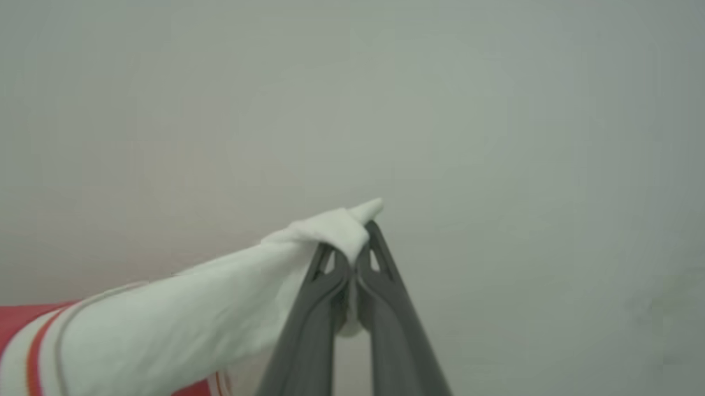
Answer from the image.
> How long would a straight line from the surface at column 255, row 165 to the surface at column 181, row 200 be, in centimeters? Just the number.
7.4
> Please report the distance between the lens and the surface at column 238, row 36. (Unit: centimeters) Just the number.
25.4
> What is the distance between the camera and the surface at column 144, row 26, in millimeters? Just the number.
250
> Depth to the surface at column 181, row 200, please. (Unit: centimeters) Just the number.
29.1
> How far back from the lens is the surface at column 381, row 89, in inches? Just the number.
10.5
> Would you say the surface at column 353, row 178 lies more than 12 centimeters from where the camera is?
yes
